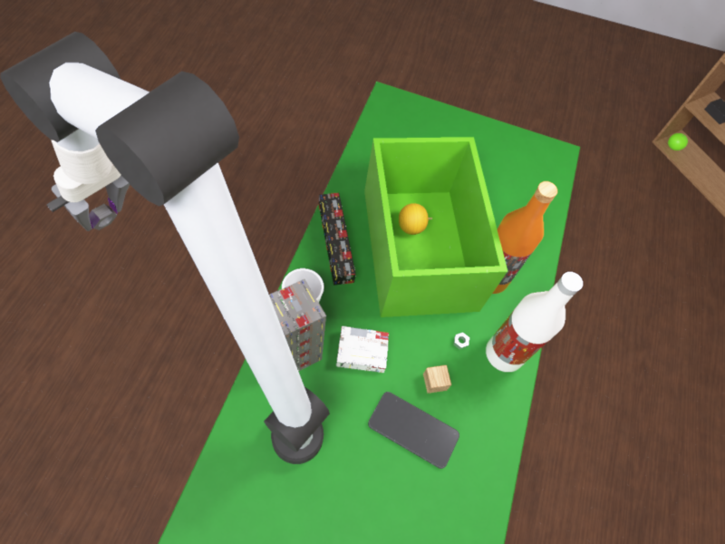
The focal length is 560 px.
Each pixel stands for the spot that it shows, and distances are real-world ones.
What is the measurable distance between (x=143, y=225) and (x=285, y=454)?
56.85 inches

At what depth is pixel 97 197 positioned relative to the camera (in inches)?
83.50

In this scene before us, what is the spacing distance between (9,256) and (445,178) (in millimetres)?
1636

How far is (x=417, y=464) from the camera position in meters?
0.955

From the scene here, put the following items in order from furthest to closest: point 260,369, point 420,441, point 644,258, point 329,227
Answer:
point 644,258 → point 329,227 → point 420,441 → point 260,369

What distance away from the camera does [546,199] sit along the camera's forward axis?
0.882 m

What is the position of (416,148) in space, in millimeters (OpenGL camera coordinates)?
(106, 243, -1090)

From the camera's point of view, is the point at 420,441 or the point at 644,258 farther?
the point at 644,258

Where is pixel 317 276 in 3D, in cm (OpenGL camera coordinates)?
(-8.2, -0.9, -101.0)

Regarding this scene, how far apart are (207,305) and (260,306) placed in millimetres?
1469

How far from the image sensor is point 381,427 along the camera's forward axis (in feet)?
3.185

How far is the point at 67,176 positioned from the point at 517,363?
77.2cm

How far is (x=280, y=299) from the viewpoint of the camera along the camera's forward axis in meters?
0.854

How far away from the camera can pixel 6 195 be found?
208.7 centimetres

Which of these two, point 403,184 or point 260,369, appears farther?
point 403,184

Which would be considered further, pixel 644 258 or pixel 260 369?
pixel 644 258

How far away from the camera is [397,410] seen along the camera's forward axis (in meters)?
0.988

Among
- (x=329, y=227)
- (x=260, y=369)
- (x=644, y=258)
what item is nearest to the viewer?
(x=260, y=369)

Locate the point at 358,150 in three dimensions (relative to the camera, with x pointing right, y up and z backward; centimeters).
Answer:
(-0.9, 27.6, -127.0)

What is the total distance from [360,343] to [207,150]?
2.198 feet

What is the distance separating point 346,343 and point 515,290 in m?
0.373

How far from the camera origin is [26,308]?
6.190ft

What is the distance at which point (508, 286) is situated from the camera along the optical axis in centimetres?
114.0
